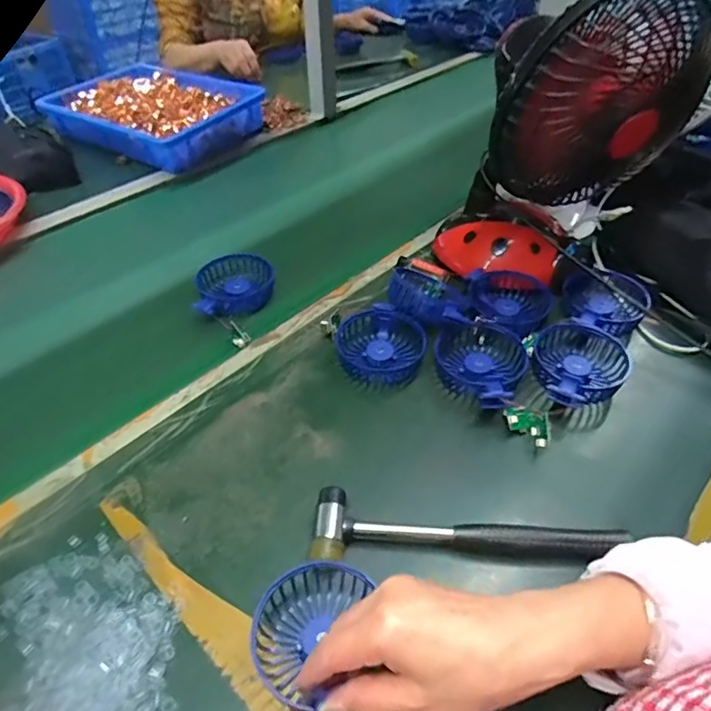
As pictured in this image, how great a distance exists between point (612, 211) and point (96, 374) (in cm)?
68.0

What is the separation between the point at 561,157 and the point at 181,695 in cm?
53.0

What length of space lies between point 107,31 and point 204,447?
2.60 metres

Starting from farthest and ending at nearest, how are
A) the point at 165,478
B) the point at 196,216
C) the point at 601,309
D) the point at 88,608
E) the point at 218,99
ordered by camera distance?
the point at 218,99, the point at 196,216, the point at 601,309, the point at 165,478, the point at 88,608

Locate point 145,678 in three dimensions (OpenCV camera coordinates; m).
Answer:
(-0.136, 0.209, 0.339)

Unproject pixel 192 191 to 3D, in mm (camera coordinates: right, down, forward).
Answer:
(-264, -266, 850)

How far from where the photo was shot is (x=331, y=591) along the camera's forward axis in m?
0.38

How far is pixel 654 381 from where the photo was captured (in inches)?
20.77

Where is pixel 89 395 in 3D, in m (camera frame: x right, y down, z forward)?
(-0.301, 0.046, 0.594)

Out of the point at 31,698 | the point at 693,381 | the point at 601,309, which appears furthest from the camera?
the point at 601,309

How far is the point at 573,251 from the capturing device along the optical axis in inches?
23.85

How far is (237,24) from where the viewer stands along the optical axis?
47.55 inches

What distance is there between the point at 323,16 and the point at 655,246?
656mm

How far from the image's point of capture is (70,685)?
0.33 m

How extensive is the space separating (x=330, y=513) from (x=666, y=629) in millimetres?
224

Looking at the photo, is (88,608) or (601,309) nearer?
(88,608)

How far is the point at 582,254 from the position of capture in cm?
61.1

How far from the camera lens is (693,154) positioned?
0.69 metres

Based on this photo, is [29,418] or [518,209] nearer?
[29,418]

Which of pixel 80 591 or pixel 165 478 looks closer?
pixel 80 591

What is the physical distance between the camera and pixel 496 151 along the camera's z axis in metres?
0.51

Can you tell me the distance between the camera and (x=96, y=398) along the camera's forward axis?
0.60m

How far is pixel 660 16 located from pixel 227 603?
1.811 ft
